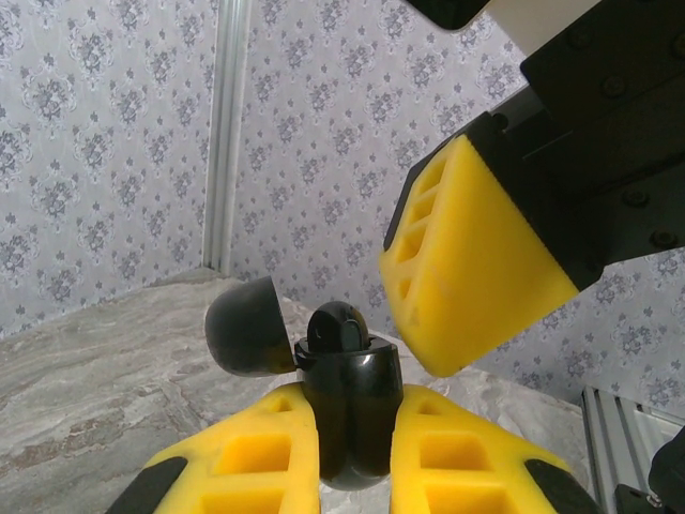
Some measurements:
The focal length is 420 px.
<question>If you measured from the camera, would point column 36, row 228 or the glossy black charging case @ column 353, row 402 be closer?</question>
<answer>The glossy black charging case @ column 353, row 402</answer>
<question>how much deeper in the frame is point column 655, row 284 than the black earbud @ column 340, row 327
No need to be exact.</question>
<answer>Roughly 49 cm</answer>
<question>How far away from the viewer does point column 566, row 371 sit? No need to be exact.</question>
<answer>Roughly 65 cm</answer>
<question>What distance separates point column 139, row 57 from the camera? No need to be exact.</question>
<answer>Roughly 62 cm</answer>
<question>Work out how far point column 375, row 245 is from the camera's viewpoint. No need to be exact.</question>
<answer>Roughly 74 cm</answer>
